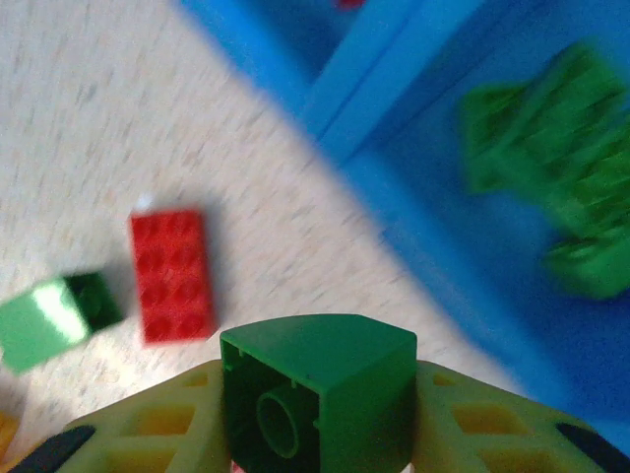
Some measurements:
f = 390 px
How far apart are the green brick at [315, 389] and the surface at [52, 145] in real space, point to point? Use centimeters. Reply in plain English.
I'd say 20.8 centimetres.
What's the as-the-crow-flies distance from the surface at [606, 315] to the surface at [457, 110]? Use centimeters. Reply in plain English.
12.1 centimetres or so.
Which lies at the greater depth: the green brick at [315, 389] or the surface at [247, 38]? Reply in plain English.
The surface at [247, 38], I'd say.
What's the distance from my viewpoint to the surface at [35, 150]? Use centimeters. Reply in plain English.
Around 20.0 centimetres.
